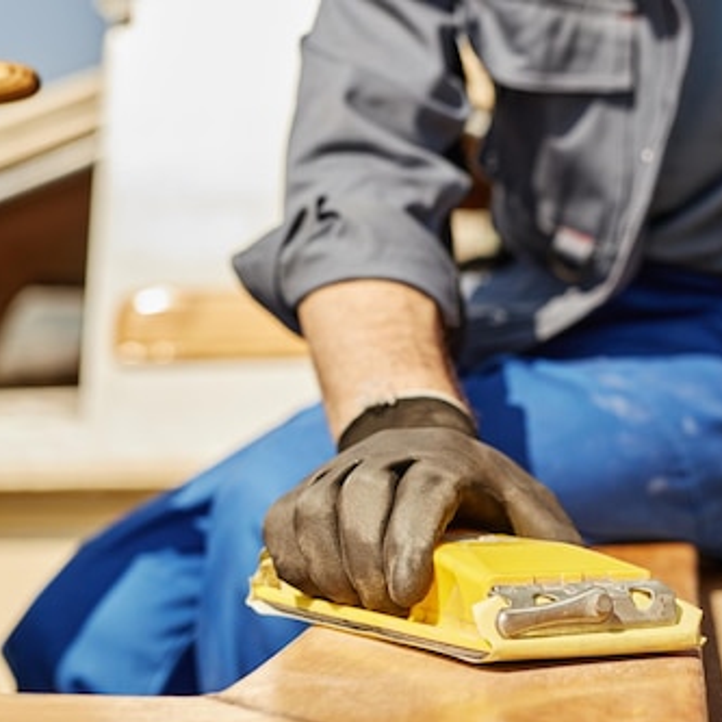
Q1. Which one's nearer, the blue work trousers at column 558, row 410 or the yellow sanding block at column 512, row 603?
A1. the yellow sanding block

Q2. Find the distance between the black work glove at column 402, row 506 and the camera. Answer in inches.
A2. 47.2 in

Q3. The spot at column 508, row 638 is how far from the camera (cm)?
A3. 112.5 cm

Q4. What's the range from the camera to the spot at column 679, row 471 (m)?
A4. 1.549 m

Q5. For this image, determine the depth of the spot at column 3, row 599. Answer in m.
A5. 2.081 m

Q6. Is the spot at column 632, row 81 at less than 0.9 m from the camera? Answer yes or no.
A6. no

